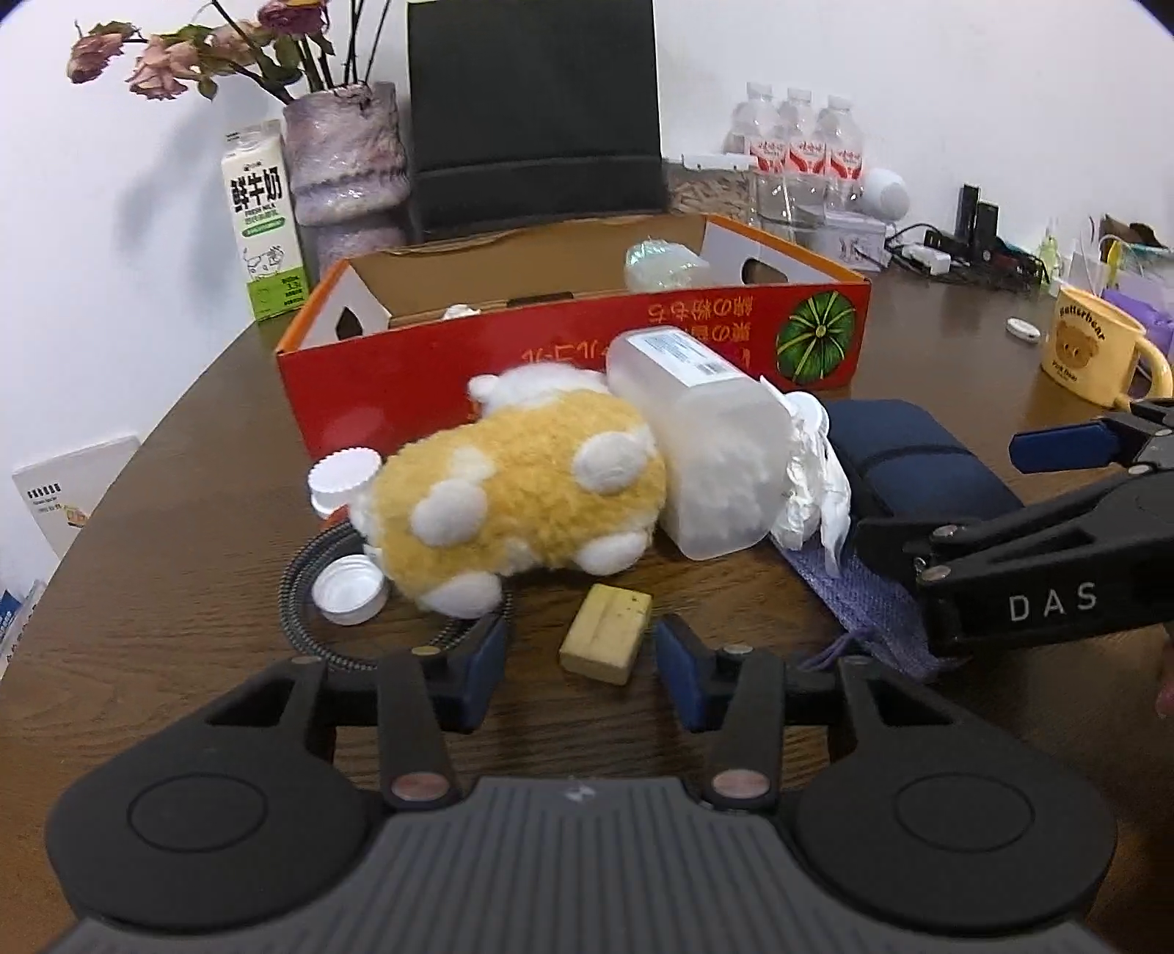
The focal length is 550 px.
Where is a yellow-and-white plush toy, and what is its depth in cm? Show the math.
Pixel: (514, 507)
Endpoints: (359, 534), (656, 440)
Span in the image = √((656 - 359)² + (534 - 440)²) = 312 px
True span ≈ 9.8 cm
Depth = focal length × true span / span in the image = 550 × 9.8 / 312 = 17.3 cm
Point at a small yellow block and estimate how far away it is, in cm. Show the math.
Pixel: (606, 633)
Endpoints: (588, 678), (623, 588)
Span in the image = √((623 - 588)² + (678 - 588)²) = 97 px
True span ≈ 3.2 cm
Depth = focal length × true span / span in the image = 550 × 3.2 / 97 = 18.1 cm
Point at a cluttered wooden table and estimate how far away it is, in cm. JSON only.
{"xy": [184, 514], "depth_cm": 25.3}
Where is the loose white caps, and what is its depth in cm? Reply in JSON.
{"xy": [349, 588], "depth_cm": 19.1}
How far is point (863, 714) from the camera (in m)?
0.07
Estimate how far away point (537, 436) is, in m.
0.17
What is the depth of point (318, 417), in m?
0.25
